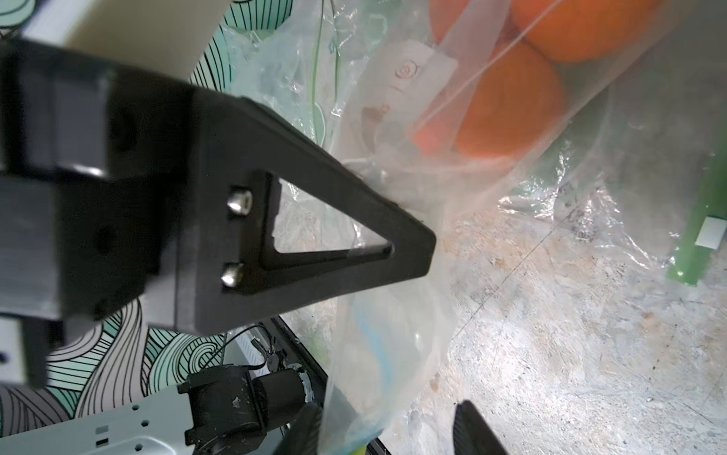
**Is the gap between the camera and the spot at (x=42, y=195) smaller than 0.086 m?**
yes

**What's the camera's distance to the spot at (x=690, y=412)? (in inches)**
6.0 in

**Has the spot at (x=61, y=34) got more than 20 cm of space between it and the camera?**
no

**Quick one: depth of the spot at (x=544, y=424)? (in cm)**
20.3 cm

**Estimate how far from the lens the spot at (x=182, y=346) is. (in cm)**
63.0 cm

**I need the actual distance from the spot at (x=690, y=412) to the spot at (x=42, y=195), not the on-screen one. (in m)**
0.267 m

